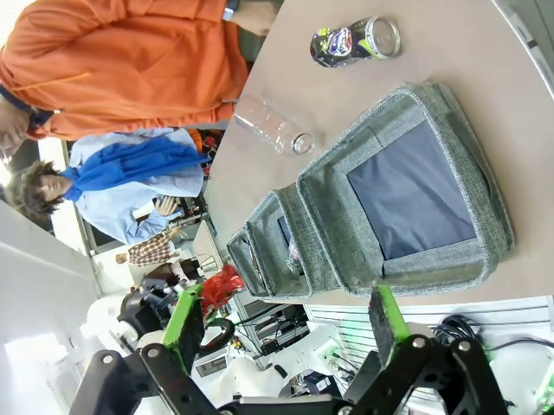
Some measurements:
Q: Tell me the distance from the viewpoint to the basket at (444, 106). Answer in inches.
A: About 11.7 in.
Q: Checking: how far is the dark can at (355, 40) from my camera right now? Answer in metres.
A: About 0.346 m.
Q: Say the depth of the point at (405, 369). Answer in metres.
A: About 0.081 m.
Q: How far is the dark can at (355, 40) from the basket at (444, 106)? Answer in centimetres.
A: About 14.2 cm.
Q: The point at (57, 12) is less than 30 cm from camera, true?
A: No.
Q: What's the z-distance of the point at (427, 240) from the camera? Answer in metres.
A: About 0.410 m.
